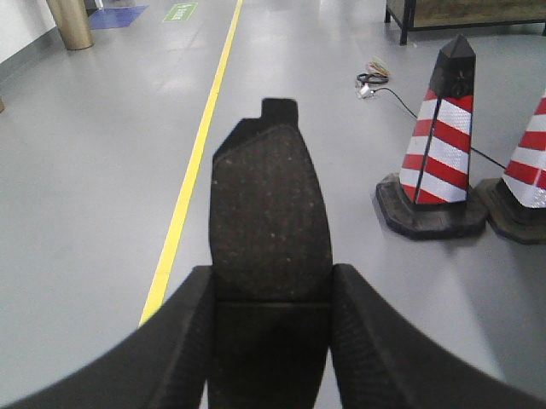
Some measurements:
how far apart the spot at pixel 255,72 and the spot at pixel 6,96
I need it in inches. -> about 68.8 in
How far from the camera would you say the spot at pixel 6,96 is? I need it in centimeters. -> about 295.9 cm
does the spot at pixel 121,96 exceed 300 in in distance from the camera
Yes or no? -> no
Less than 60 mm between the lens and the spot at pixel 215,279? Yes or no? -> no
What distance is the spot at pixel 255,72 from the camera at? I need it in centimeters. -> about 296.9 cm
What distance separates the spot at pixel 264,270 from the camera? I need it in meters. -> about 0.123 m
